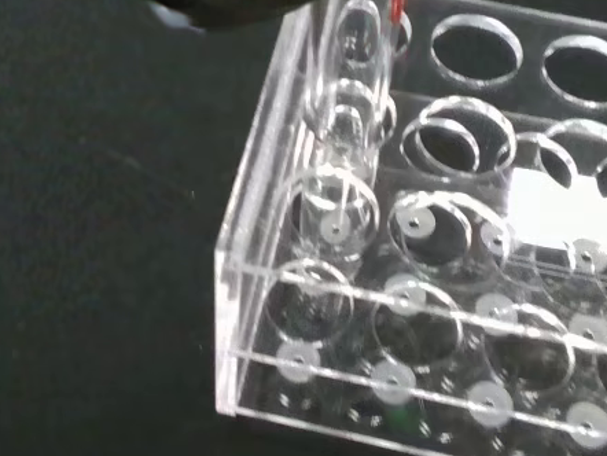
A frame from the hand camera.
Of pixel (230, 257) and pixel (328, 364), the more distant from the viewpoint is pixel (328, 364).
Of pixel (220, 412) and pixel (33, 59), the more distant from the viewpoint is pixel (33, 59).
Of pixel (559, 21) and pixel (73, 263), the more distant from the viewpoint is pixel (73, 263).
